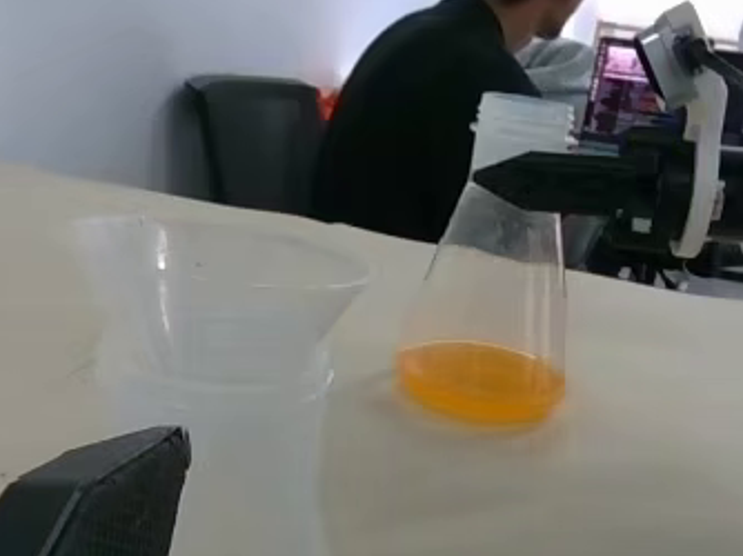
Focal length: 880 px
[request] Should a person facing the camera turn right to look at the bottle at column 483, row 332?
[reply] No
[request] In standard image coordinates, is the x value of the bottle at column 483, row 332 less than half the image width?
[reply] No
